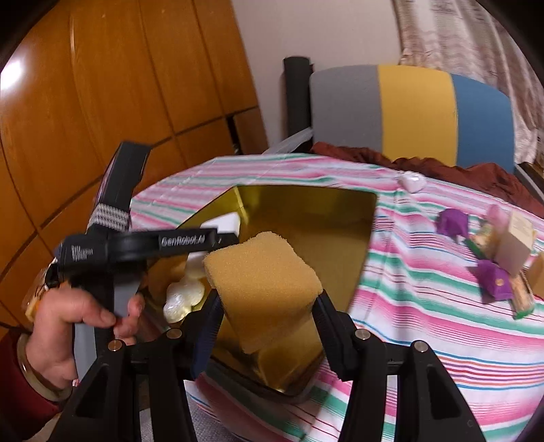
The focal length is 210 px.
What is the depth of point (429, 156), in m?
0.677
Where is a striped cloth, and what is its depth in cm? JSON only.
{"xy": [418, 289], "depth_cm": 18.7}
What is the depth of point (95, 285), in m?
0.110
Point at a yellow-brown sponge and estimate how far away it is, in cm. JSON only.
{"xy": [267, 289], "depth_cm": 10.8}
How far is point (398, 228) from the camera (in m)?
0.264
